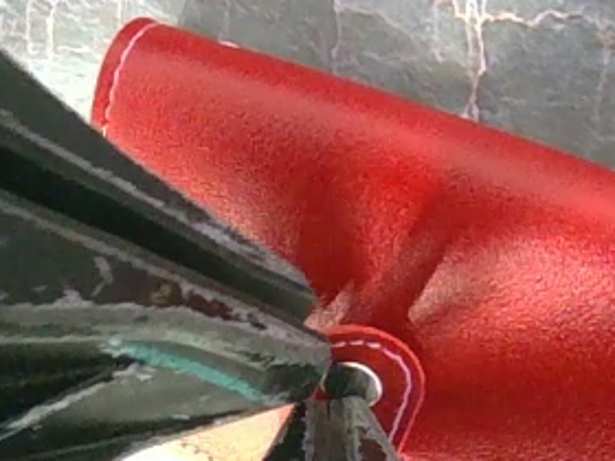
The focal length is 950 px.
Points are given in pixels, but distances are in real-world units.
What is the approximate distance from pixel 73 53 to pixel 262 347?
0.280 feet

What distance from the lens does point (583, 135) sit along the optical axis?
0.446 ft

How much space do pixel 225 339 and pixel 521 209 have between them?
46 millimetres

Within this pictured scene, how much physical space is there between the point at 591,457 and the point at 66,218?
3.18 inches

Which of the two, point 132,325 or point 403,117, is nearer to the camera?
point 132,325

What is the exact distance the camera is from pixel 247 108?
15.0 centimetres

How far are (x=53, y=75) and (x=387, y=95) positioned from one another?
0.073 metres

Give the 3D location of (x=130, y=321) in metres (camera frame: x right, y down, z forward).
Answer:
(-0.018, 0.010, 0.100)

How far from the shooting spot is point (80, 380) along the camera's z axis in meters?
0.113

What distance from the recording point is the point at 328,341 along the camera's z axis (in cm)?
14.0

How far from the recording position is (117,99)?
157mm

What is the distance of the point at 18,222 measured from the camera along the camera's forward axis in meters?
0.089

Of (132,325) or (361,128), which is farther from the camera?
(361,128)

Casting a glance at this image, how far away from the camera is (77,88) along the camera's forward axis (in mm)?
184

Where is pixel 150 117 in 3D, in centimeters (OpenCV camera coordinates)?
(-2.5, -1.8, 15.5)

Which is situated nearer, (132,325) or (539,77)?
(132,325)

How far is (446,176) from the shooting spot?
0.447 ft

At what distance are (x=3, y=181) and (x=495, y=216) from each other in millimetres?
69

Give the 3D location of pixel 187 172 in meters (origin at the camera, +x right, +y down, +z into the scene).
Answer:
(-0.019, -0.009, 0.154)

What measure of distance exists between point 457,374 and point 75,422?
0.183 ft

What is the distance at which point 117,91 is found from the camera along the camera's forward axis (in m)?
0.156
